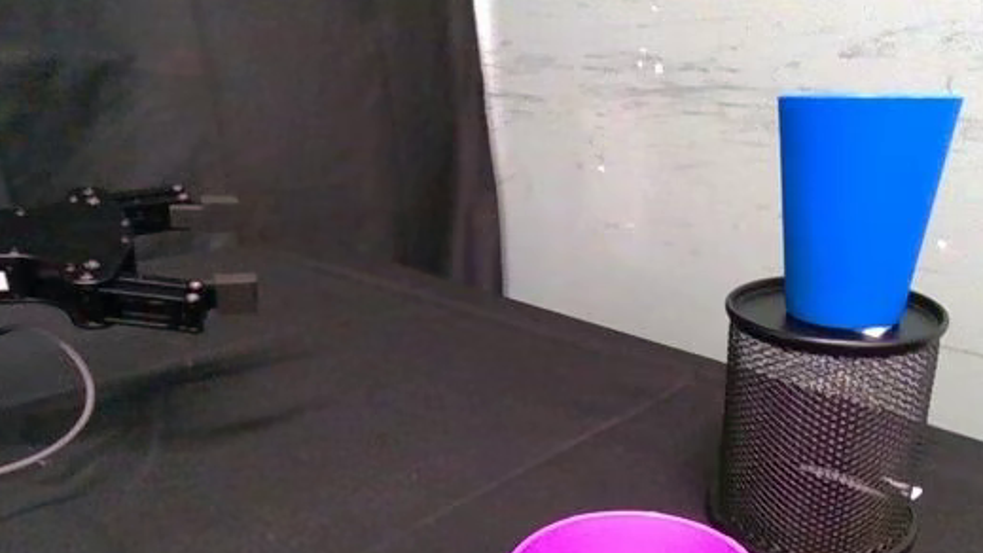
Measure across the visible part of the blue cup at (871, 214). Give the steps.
Physical size ≈ 5.1 cm
Endpoints: (783, 213), (930, 216)
Size in pixels = √((930 - 783)² + (216 - 213)²) = 147 px
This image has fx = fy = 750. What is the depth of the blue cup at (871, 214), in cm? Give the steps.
Depth = focal length · physical size / size in pixels = 750 · 5.1 / 147 = 26.0 cm
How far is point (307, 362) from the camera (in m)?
0.511
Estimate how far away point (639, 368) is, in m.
0.499
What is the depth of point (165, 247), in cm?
80.0
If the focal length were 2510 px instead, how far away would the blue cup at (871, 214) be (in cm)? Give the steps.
Depth = focal length · physical size / size in pixels = 2510 · 5.1 / 147 = 87.1 cm
